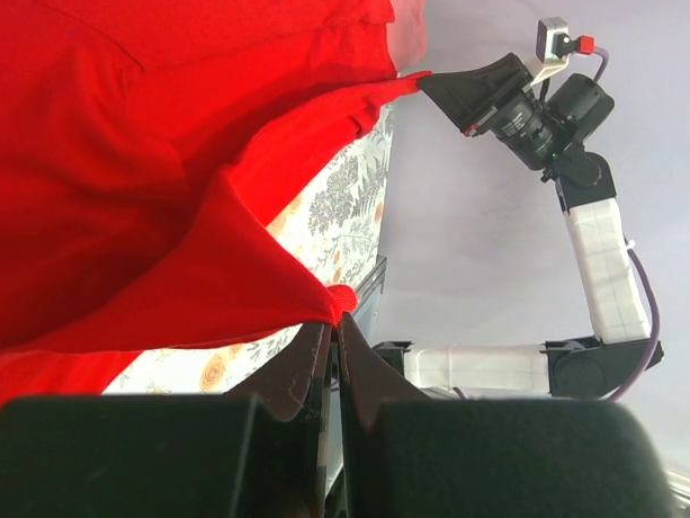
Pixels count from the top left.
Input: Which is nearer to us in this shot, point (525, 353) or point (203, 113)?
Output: point (203, 113)
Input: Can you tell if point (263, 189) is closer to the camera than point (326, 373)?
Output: no
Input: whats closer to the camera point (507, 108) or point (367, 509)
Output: point (367, 509)
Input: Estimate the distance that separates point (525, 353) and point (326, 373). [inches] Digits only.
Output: 22.6
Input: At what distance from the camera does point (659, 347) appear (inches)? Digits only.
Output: 20.6
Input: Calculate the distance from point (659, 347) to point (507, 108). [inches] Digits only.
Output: 13.2
